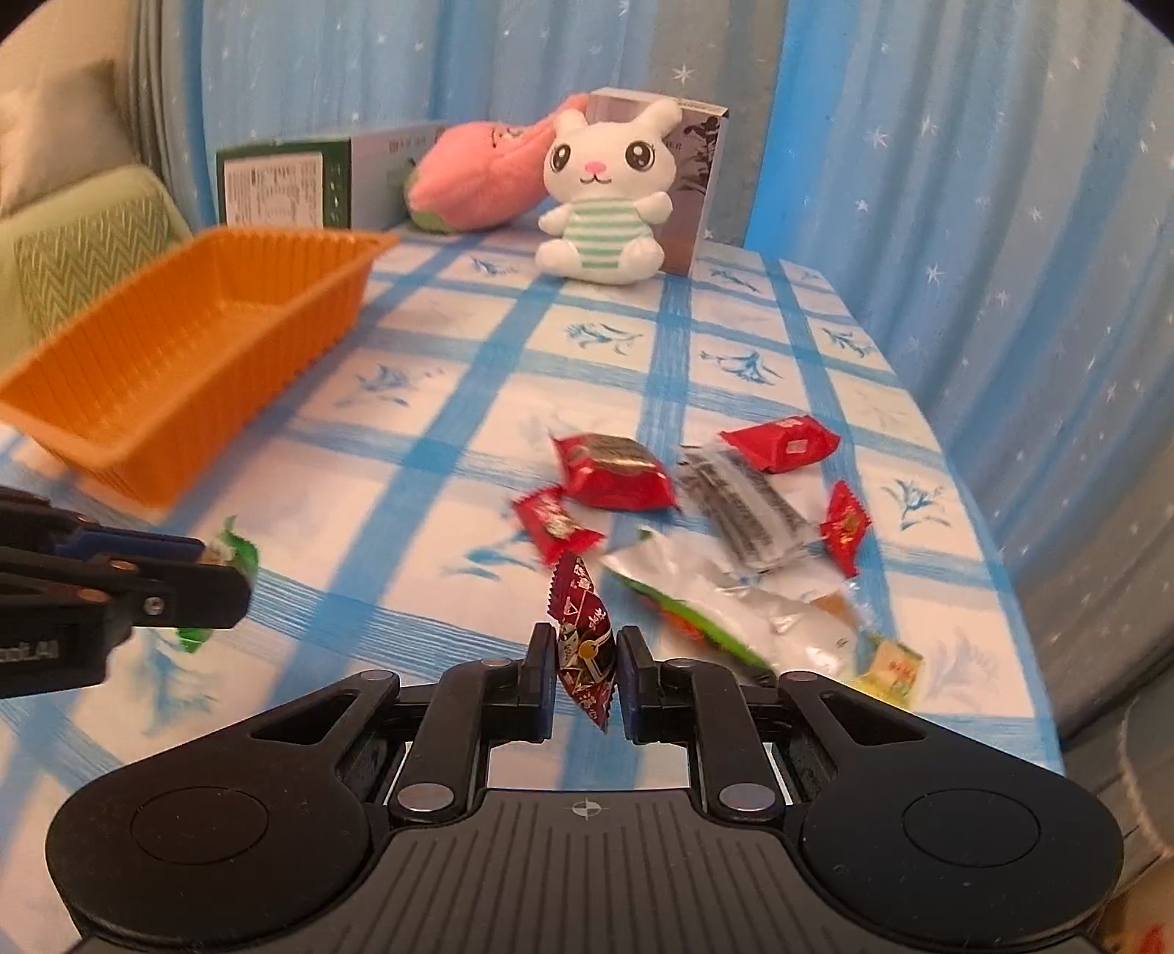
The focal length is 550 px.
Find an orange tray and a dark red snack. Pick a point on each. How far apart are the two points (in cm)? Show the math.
Orange tray: pixel (148, 385), depth ≈ 30.4 cm
Dark red snack: pixel (605, 472), depth ≈ 25.6 cm
Offset across the image ≈ 33.9 cm
Depth offset = 30.4 − 25.6 = 4.8 cm
Distance = √(offset across the image² + depth offset²) = √(33.9² + 4.8²) = 34.2 cm
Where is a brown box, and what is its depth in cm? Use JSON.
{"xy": [695, 144], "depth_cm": 44.0}
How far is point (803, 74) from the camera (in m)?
0.514
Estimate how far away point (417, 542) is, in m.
0.246
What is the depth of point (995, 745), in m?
0.192
